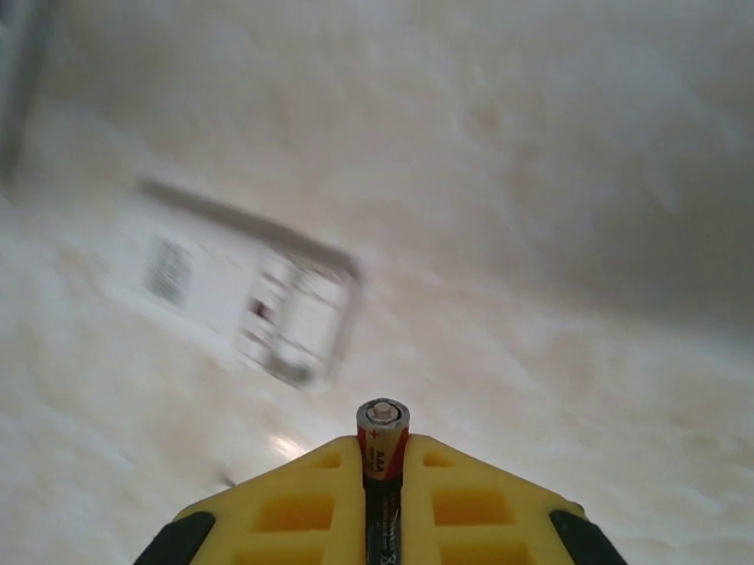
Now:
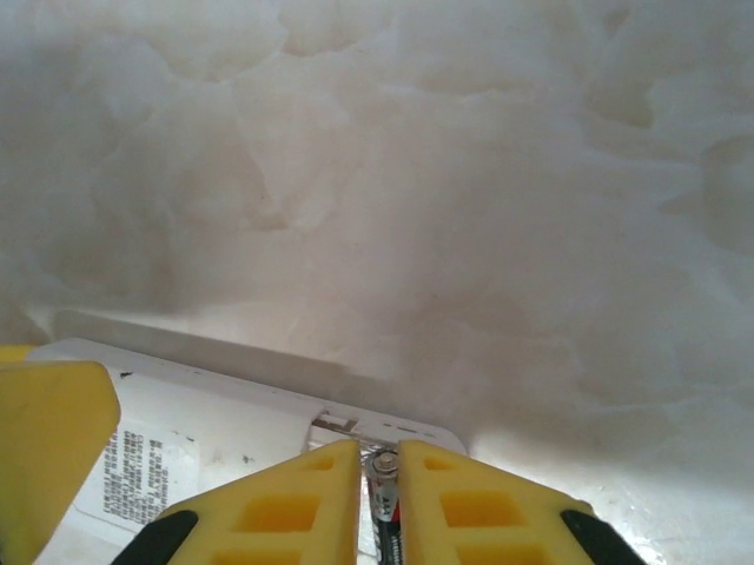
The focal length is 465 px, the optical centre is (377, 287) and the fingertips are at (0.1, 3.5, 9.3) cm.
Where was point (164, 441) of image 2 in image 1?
[192, 251]
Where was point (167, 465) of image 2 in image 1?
[191, 266]
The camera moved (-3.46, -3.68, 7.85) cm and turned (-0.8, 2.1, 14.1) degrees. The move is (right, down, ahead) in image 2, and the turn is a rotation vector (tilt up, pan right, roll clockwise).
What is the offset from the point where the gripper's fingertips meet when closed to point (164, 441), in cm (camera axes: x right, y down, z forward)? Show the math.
Same point in image 1: (192, 251)
Lens distortion: small
Corrected for the turn = (192, 251) rotated by (0.8, -2.1, -14.1) degrees = (168, 293)
Shift in y = 293 − 441 = -148 px
Pixels from centre = 293 − 287 = 6 px
Depth = (focal length × move down − pixels from centre × move ahead) ÷ shift = (465 × (-3.68) − 6 × 7.85) ÷ (-148) = (-1711.2 − 47.1) ÷ (-148) = -1758.3 ÷ (-148) = 11.9 cm
Right of the camera = (x − centre x) × depth ÷ focal length = (164 − 377) × 11.9 ÷ 465 = -5.5 cm
Down from the camera = (y − centre y) × depth ÷ focal length = (441 − 287) × 11.9 ÷ 465 = 3.9 cm
From the fingertips = (right, down, depth) − fingertips = (-5.5, 3.9, 11.9) − (0.1, 3.5, 9.3) = (-5.6, 0.4, 2.6) cm
Between the fingers? no
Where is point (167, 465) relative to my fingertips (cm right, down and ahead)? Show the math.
Same point in image 1: (191, 266)
Lens distortion: small
Corrected for the turn = (191, 266) rotated by (0.8, -2.1, -14.1) degrees = (171, 308)
Shift in y = 308 − 465 = -157 px
Pixels from centre = 308 − 287 = 21 px
Depth = (focal length × move down − pixels from centre × move ahead) ÷ shift = (465 × (-3.68) − 21 × 7.85) ÷ (-157) = (-1711.2 − 164.85) ÷ (-157) = -1876.05 ÷ (-157) = 11.9 cm
Right of the camera = (x − centre x) × depth ÷ focal length = (167 − 377) × 11.9 ÷ 465 = -5.4 cm
Down from the camera = (y − centre y) × depth ÷ focal length = (465 − 287) × 11.9 ÷ 465 = 4.6 cm
From the fingertips = (right, down, depth) − fingertips = (-5.4, 4.6, 11.9) − (0.1, 3.5, 9.3) = (-5.5, 1.1, 2.6) cm
Between the fingers? no
